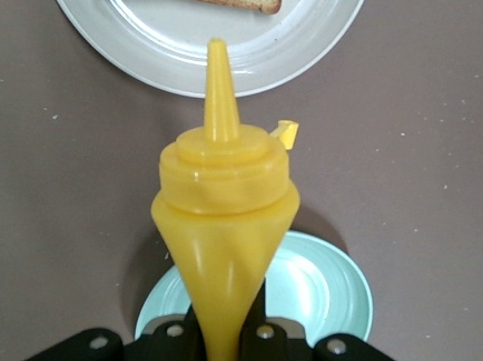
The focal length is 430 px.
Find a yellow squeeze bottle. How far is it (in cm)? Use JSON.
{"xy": [227, 202], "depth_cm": 11.8}
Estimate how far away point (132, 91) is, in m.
0.292
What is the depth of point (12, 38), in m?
0.267
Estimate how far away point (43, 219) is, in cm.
31.2
